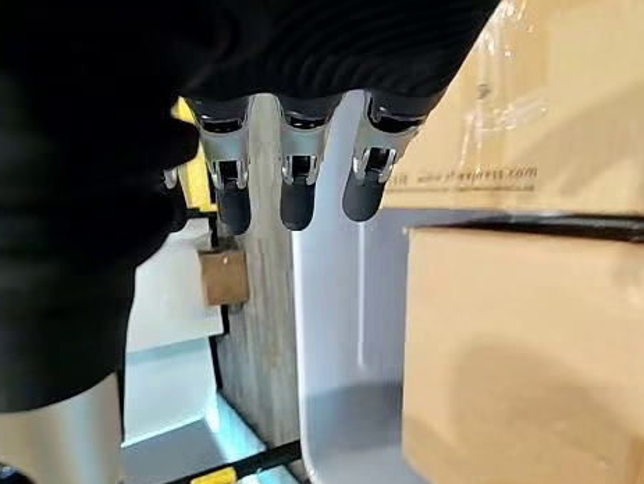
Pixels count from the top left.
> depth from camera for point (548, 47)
approximately 0.284 meters
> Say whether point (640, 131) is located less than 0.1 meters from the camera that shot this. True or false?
false
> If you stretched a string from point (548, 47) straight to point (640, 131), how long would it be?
approximately 0.072 meters
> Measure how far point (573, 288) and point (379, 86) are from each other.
approximately 0.278 meters
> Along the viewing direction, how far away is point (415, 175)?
approximately 0.383 meters
